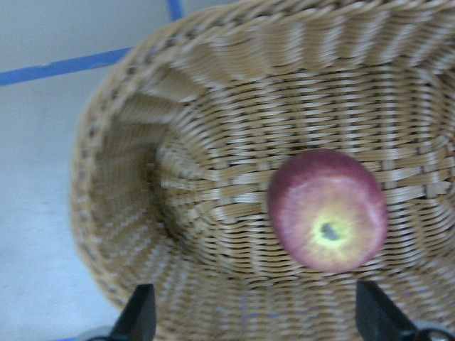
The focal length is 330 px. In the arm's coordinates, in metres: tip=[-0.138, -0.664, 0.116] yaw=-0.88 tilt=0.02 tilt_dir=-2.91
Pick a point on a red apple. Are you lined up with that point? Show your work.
Red apple: at (325, 202)
Where the gripper would land: (245, 226)
Error right in the picture ≈ 0.044 m
Error up in the picture ≈ 0.033 m
Picture right, in the arm's axes = (cos(yaw), sin(yaw)) = (cos(-0.88), sin(-0.88)) = (0.637, -0.771)
Picture up, in the arm's axes = (-sin(yaw), cos(yaw)) = (0.771, 0.637)
Move = error right * picture right + error up * picture up = 0.044 * (0.637, -0.771) + 0.033 * (0.771, 0.637) = (0.053, -0.013) m
Goal = tip + move = (-0.138, -0.664) + (0.053, -0.013) = (-0.085, -0.677) m
Length of the move = sqrt(0.053^2 + (-0.013)^2) = 0.055 m
Lined up (within 0.02 m)? 0.055 >= 0.02, so no
